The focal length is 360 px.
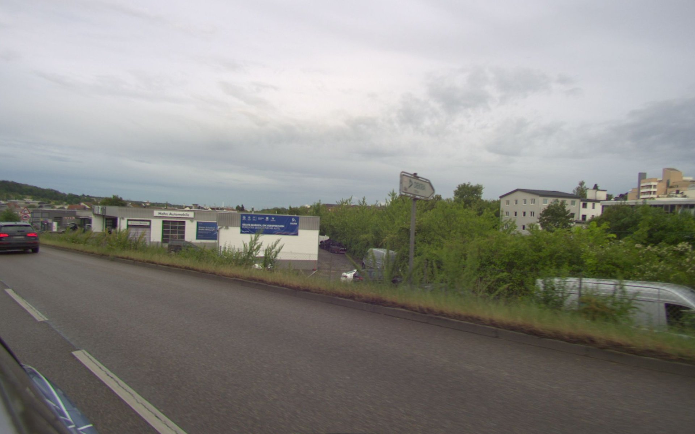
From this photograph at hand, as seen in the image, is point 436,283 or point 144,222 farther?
point 144,222

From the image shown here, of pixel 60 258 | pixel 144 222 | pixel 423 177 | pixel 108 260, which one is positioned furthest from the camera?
pixel 144 222

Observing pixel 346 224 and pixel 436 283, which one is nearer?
pixel 436 283

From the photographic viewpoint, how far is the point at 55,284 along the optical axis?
9.04m

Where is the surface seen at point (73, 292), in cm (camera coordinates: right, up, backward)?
(-590, -163, -794)

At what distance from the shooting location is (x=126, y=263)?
13.7m

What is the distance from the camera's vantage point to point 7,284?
916 cm

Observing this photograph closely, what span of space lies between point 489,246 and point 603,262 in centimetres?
641

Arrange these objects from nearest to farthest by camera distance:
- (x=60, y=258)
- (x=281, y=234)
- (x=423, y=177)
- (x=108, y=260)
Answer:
(x=423, y=177) < (x=108, y=260) < (x=60, y=258) < (x=281, y=234)

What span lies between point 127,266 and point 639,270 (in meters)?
18.9

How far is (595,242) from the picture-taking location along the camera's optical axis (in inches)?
684

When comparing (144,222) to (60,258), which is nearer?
(60,258)

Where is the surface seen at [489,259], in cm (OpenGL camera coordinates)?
(845, -244, -2064)

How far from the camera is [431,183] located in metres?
7.65

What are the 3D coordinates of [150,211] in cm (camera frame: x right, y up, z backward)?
(-2698, 67, -5096)

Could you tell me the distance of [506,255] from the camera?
19101mm

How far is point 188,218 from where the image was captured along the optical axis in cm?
5189

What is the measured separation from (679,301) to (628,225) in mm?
50010

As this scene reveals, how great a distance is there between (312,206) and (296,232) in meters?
40.3

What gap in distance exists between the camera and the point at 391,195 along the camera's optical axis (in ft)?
141

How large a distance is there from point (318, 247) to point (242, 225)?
828 centimetres

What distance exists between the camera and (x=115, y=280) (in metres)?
9.79

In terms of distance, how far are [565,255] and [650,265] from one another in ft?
11.2
